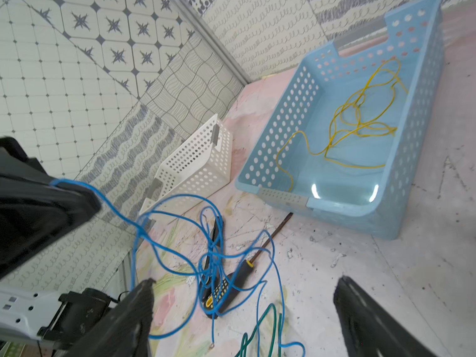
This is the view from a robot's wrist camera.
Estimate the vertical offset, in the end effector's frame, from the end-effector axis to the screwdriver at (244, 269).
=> Move 0.178 metres down.
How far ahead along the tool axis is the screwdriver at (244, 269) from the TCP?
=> Around 0.157 metres forward.
